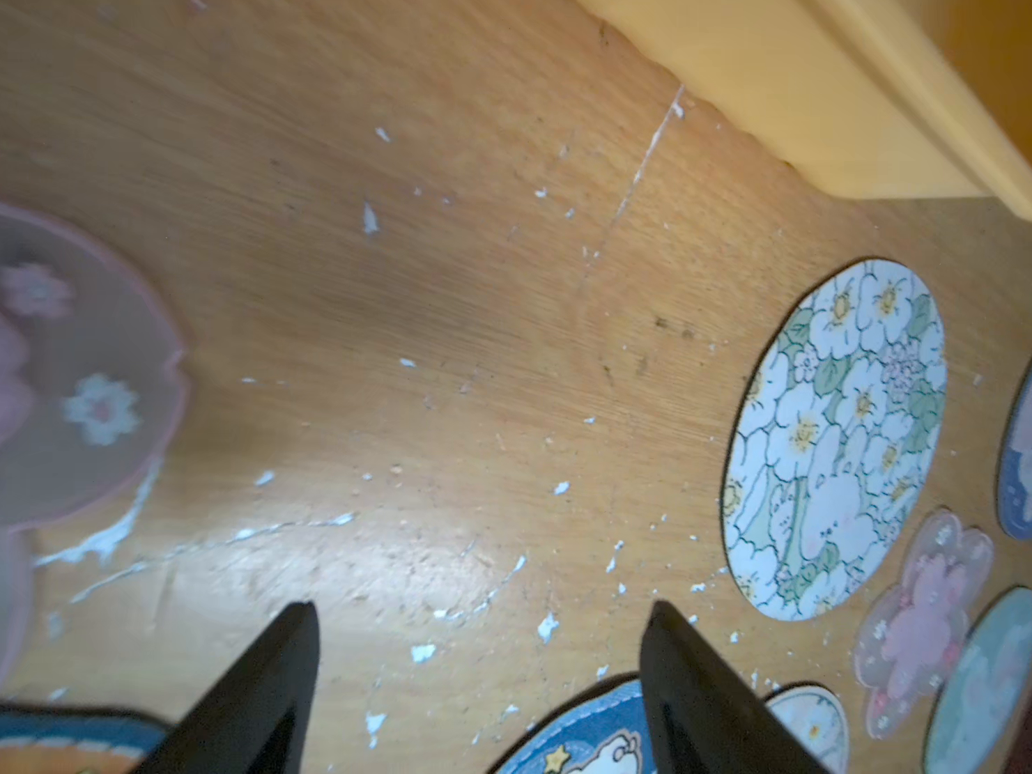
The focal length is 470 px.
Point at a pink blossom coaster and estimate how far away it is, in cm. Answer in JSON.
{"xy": [911, 636], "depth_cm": 31.8}
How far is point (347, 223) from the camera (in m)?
0.124
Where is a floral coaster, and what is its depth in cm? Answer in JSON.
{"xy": [846, 398], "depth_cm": 23.5}
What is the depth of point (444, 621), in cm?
15.9
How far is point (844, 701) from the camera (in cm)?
29.9
